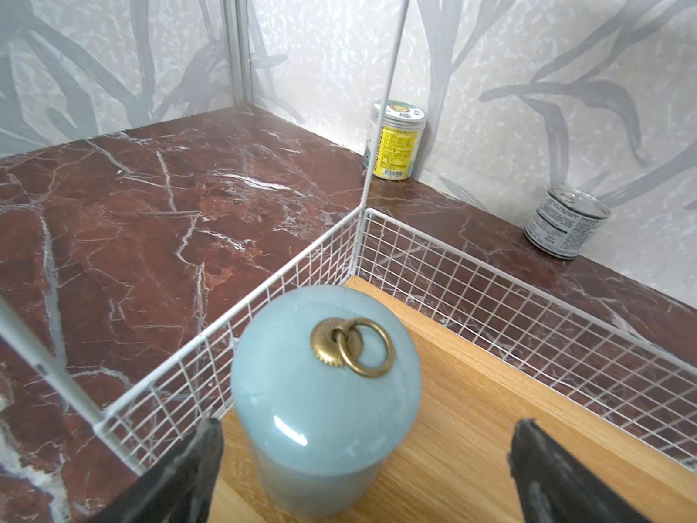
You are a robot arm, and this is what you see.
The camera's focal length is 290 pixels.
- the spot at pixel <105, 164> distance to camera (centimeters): 37.9
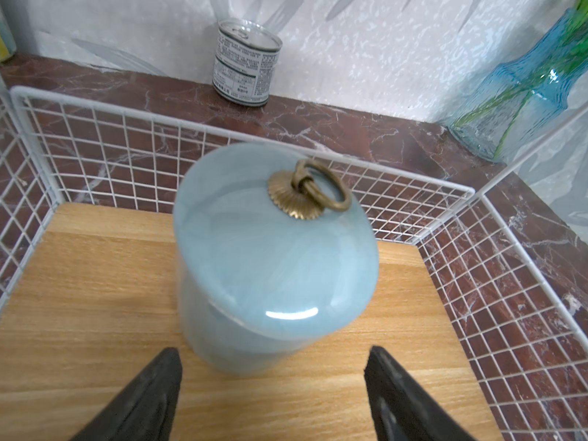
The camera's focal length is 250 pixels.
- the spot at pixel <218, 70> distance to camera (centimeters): 28.3
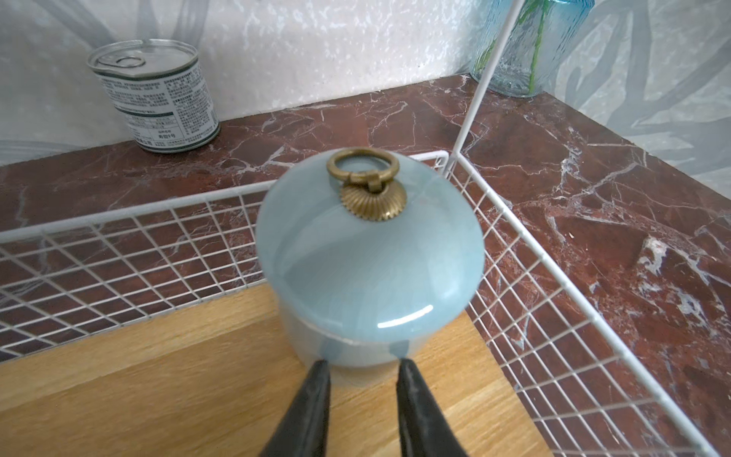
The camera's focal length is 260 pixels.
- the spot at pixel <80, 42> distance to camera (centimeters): 20.9
